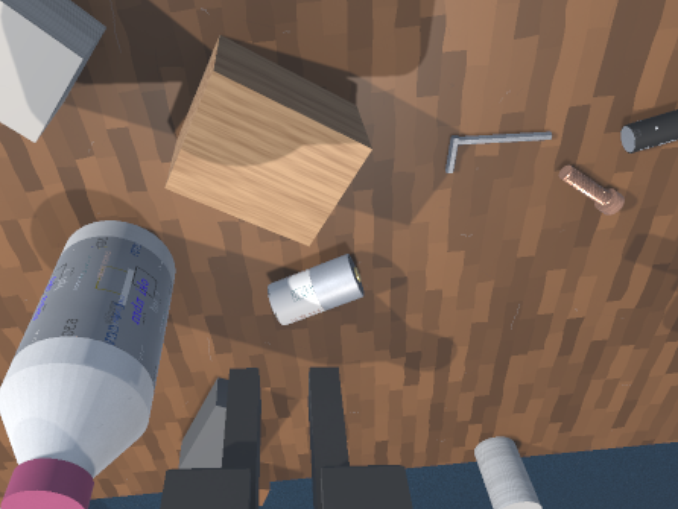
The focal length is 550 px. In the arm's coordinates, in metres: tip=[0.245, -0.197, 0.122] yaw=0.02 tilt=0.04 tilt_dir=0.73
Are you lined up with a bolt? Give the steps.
Bolt: at (593, 190)
Spot straight below the gripper: (274, 182)
Offset right in the picture ≈ 0.166 m
Offset up in the picture ≈ -0.030 m
Picture right, in the arm's axes = (cos(yaw), sin(yaw)) = (cos(0.02), sin(0.02)) = (1.000, 0.020)
Picture up, in the arm's axes = (-sin(yaw), cos(yaw)) = (-0.020, 1.000)
Move = offset right × picture right + offset up × picture up = 0.166 × (1.000, 0.020) + (-0.030) × (-0.020, 1.000) = (0.167, -0.027) m
Goal = tip + move = (0.245, -0.197) + (0.167, -0.027) = (0.412, -0.224) m
Distance to move = √(0.167² + (-0.027)²) = 0.169 m
Lined up (within 0.02 m)? 0.169 ≥ 0.02, so no
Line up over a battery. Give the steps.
Battery: at (315, 290)
Spot straight below the gripper: (274, 182)
Offset right in the picture ≈ 0.021 m
Offset up in the picture ≈ -0.080 m
Picture right, in the arm's axes = (cos(yaw), sin(yaw)) = (cos(0.02), sin(0.02)) = (1.000, 0.020)
Picture up, in the arm's axes = (-sin(yaw), cos(yaw)) = (-0.020, 1.000)
Move = offset right × picture right + offset up × picture up = 0.021 × (1.000, 0.020) + (-0.080) × (-0.020, 1.000) = (0.023, -0.080) m
Goal = tip + move = (0.245, -0.197) + (0.023, -0.080) = (0.268, -0.277) m
Distance to move = √(0.023² + (-0.080)²) = 0.083 m
Already lined up (within 0.02 m)? 0.083 ≥ 0.02, so no
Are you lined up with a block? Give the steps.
Block: at (266, 145)
Spot straight below the gripper: (274, 182)
Offset right in the picture ≈ -0.003 m
Offset up in the picture ≈ 0.017 m
Picture right, in the arm's axes = (cos(yaw), sin(yaw)) = (cos(0.02), sin(0.02)) = (1.000, 0.020)
Picture up, in the arm's axes = (-sin(yaw), cos(yaw)) = (-0.020, 1.000)
Move = offset right × picture right + offset up × picture up = -0.003 × (1.000, 0.020) + 0.017 × (-0.020, 1.000) = (-0.003, 0.017) m
Goal = tip + move = (0.245, -0.197) + (-0.003, 0.017) = (0.242, -0.180) m
Distance to move = √((-0.003)² + 0.017²) = 0.017 m
Lined up (within 0.02 m)? 0.017 < 0.02, so yes
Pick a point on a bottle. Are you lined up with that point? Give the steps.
Bottle: at (84, 371)
Spot straight below the gripper: (274, 182)
Offset right in the picture ≈ -0.078 m
Offset up in the picture ≈ -0.049 m
Picture right, in the arm's axes = (cos(yaw), sin(yaw)) = (cos(0.02), sin(0.02)) = (1.000, 0.020)
Picture up, in the arm's axes = (-sin(yaw), cos(yaw)) = (-0.020, 1.000)
Move = offset right × picture right + offset up × picture up = -0.078 × (1.000, 0.020) + (-0.049) × (-0.020, 1.000) = (-0.077, -0.051) m
Goal = tip + move = (0.245, -0.197) + (-0.077, -0.051) = (0.168, -0.248) m
Distance to move = √((-0.077)² + (-0.051)²) = 0.092 m
Lined up (within 0.02 m)? 0.092 ≥ 0.02, so no
